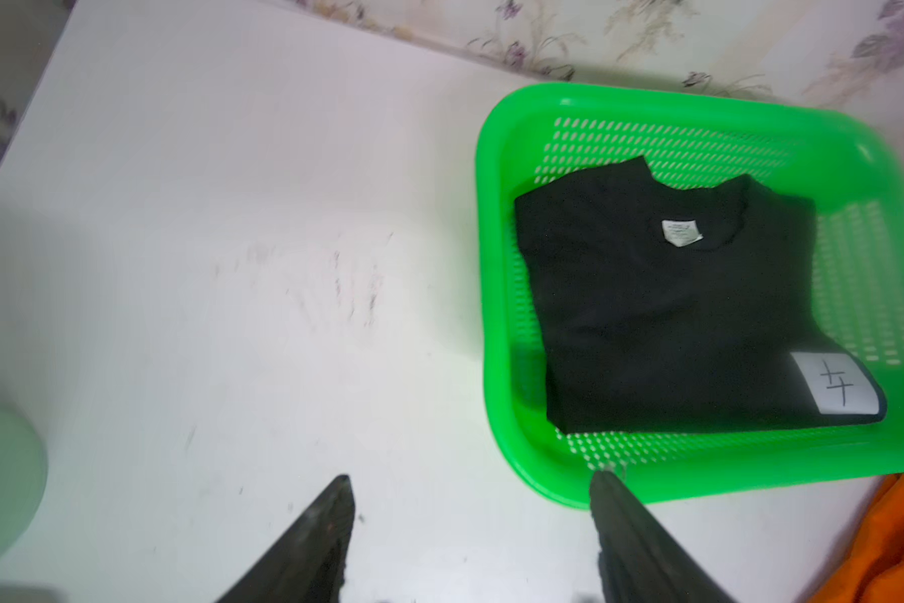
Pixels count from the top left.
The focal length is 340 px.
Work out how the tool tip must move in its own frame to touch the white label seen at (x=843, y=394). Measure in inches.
11.2 right, 3.7 down, 5.5 forward
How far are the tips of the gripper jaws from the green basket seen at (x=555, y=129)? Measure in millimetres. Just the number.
244
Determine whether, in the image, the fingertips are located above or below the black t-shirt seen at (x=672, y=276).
Below
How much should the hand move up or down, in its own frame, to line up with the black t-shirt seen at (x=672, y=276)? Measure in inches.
1.5 down
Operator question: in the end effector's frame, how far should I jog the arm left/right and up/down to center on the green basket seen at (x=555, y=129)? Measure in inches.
2.3 right, 3.1 up
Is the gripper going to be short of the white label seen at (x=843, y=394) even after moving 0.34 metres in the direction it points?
No
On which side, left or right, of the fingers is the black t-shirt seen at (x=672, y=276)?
right
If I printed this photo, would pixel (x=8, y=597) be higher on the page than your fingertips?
No
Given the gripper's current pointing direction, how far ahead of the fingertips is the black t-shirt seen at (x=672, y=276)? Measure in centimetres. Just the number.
22.6
